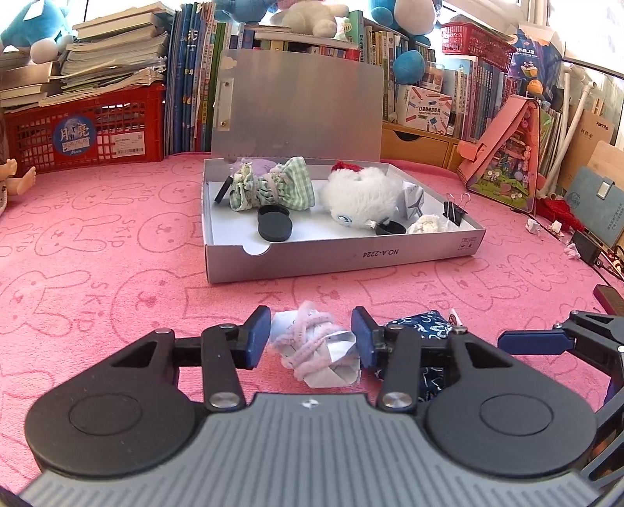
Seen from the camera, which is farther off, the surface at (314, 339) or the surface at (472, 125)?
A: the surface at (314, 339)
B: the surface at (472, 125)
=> B
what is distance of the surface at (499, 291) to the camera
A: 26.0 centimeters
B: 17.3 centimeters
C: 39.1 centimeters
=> A
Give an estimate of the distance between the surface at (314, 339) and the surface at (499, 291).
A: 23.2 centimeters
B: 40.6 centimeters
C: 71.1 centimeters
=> A
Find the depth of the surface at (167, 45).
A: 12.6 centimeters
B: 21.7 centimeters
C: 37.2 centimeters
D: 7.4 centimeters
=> C
